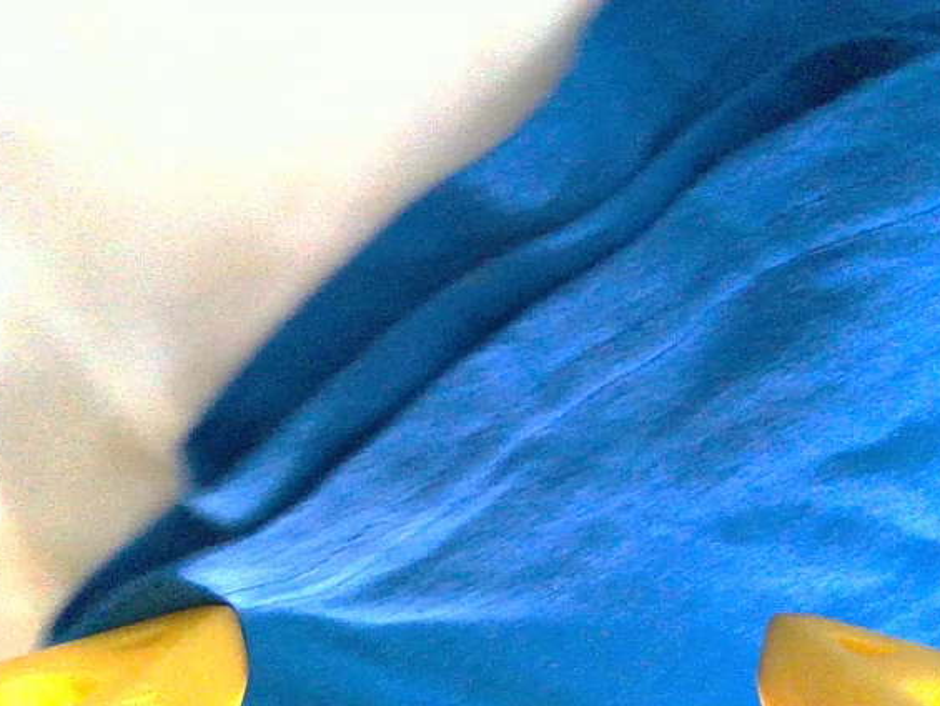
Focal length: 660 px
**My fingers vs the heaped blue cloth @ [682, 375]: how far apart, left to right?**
Probably 2.7 cm to the right.

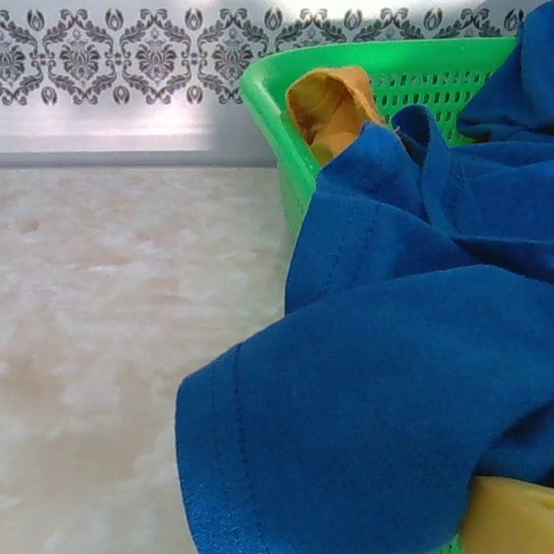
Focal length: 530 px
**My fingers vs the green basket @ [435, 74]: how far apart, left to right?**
Probably 15.3 cm to the right.

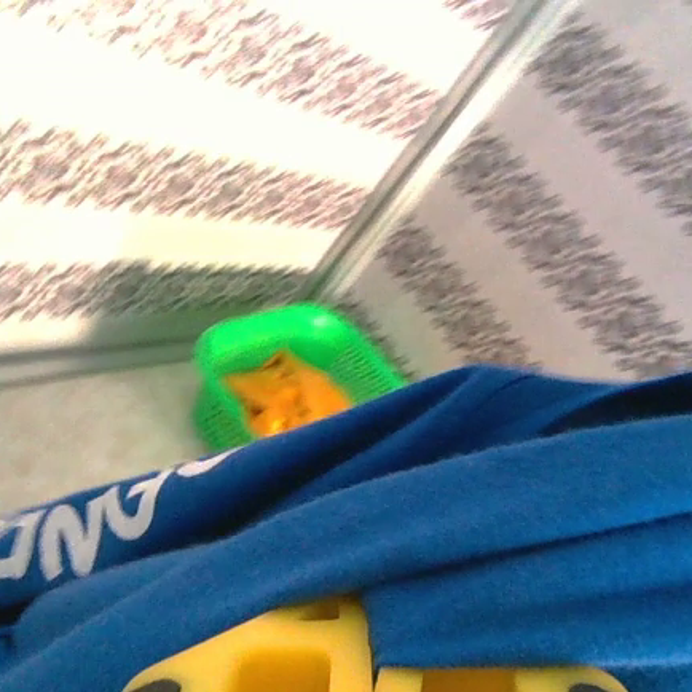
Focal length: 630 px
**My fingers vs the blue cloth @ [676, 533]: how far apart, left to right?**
Probably 3.6 cm to the right.

